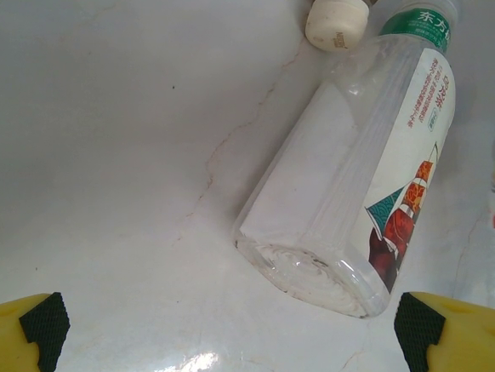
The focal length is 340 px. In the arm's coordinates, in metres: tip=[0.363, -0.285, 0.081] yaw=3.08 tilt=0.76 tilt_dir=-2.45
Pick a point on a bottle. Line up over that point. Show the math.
Bottle: pixel (350, 194)
Where the gripper would land: (148, 272)
Error right in the picture ≈ 0.052 m
Error up in the picture ≈ 0.031 m
Picture right, in the arm's axes = (cos(yaw), sin(yaw)) = (cos(3.08), sin(3.08)) = (-0.998, 0.062)
Picture up, in the arm's axes = (-sin(yaw), cos(yaw)) = (-0.062, -0.998)
Move = error right × picture right + error up × picture up = 0.052 × (-0.998, 0.062) + 0.031 × (-0.062, -0.998) = (-0.054, -0.028) m
New position = tip + move = (0.363, -0.285) + (-0.054, -0.028) = (0.309, -0.313) m
Length of the move = √((-0.054)² + (-0.028)²) = 0.061 m
Lined up to begin with (within 0.02 m)? 0.061 ≥ 0.02, so no
